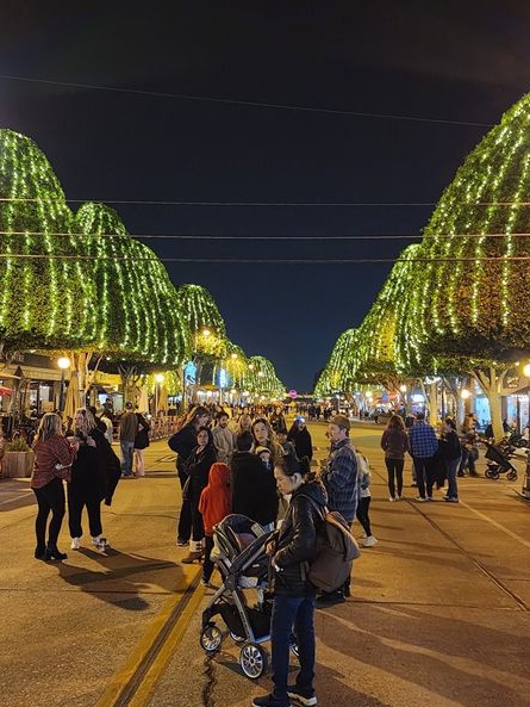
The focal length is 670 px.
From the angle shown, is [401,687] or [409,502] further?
[409,502]

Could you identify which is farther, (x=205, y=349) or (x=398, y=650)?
(x=205, y=349)

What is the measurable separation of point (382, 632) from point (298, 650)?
5.61ft

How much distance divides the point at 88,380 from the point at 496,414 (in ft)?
74.1

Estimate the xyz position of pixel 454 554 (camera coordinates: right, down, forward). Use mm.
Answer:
(2616, 2782, 9161)

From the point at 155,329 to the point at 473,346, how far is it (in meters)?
22.2

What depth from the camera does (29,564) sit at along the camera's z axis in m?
8.09

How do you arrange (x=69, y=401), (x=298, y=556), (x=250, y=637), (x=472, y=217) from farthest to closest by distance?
(x=69, y=401) → (x=472, y=217) → (x=250, y=637) → (x=298, y=556)

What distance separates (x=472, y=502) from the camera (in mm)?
14501

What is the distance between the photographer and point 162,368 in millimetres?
50434

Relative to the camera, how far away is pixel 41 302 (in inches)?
1005

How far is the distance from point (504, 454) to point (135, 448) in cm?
1100

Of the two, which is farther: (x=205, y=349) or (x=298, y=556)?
(x=205, y=349)

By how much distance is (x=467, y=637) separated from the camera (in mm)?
5816

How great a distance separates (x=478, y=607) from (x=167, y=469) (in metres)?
15.2

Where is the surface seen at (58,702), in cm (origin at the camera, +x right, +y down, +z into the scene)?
(-133, 225, 428)

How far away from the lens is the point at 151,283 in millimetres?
43510

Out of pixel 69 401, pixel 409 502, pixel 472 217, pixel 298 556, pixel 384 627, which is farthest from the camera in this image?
pixel 69 401

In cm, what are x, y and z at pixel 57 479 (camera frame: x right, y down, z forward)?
(-261, 159, 837)

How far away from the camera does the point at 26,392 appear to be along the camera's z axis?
4164 cm

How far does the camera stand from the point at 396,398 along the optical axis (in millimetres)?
65097

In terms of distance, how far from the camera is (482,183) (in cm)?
2377

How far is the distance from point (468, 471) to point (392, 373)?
39.8 metres
